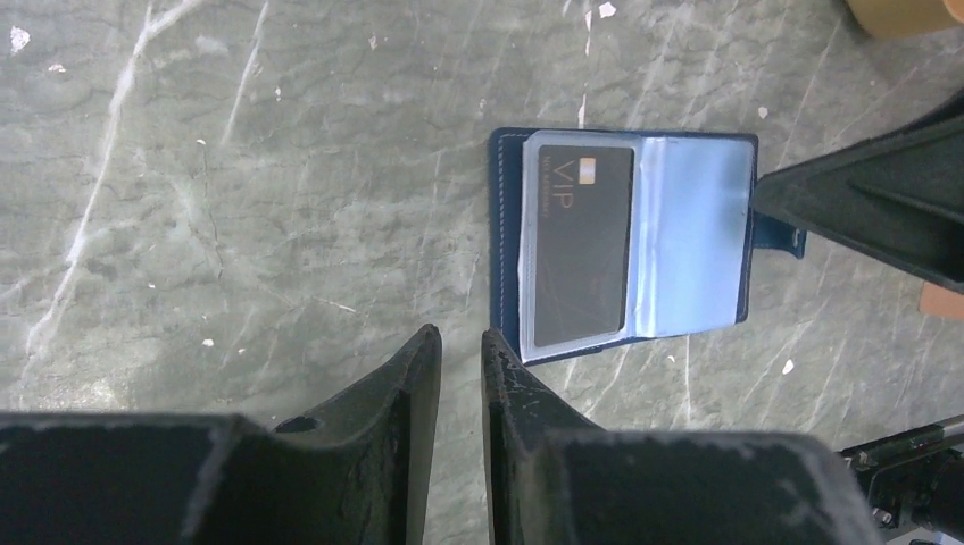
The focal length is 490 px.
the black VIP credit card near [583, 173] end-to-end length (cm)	8.5
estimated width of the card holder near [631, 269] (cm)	9.8
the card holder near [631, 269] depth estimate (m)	0.231
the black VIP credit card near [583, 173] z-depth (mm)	210
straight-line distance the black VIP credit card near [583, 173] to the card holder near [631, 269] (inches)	2.1
